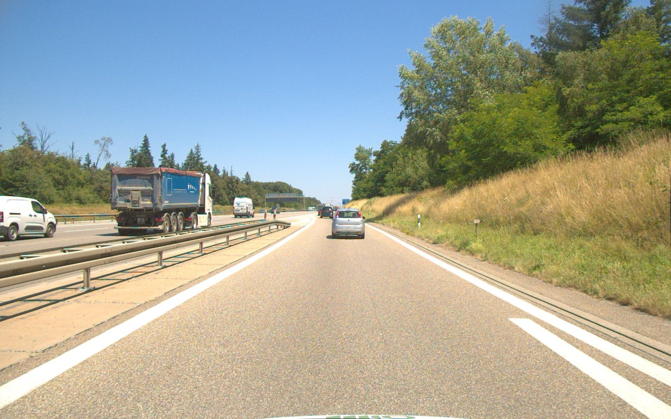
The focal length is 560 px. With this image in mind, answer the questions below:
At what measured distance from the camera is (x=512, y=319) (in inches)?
304

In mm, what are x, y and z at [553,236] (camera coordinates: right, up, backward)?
(5794, -779, -15378)

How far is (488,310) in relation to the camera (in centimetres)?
838

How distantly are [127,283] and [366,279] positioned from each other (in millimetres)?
4784

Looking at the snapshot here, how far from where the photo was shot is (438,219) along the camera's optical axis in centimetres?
3429

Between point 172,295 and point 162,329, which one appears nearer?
point 162,329

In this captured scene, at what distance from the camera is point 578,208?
50.6 ft

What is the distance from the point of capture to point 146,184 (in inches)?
1057

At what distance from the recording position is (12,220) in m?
23.4

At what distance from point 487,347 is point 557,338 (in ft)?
3.26

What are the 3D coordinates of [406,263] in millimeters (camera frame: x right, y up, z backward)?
(1815, -1515, -15696)

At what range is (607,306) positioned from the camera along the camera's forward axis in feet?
28.8

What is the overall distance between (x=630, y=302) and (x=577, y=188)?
9.56 metres

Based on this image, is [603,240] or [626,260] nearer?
[626,260]

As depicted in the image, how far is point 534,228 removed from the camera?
58.6 ft

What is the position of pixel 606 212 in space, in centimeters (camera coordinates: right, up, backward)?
(660, -15, -1403)

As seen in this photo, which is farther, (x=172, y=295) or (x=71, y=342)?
(x=172, y=295)

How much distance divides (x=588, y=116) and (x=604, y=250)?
26369 mm

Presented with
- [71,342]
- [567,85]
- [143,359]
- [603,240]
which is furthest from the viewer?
[567,85]

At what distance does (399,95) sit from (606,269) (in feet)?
170

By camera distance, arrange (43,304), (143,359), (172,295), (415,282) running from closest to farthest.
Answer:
1. (143,359)
2. (43,304)
3. (172,295)
4. (415,282)

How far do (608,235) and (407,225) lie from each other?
25397mm

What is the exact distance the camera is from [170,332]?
675cm
